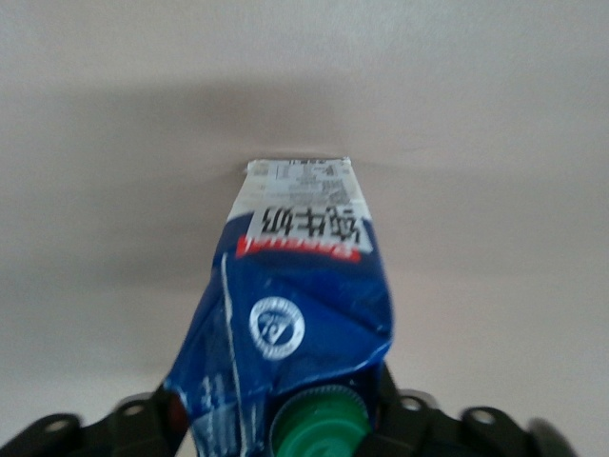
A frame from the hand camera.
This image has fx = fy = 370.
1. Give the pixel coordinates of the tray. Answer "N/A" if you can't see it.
N/A
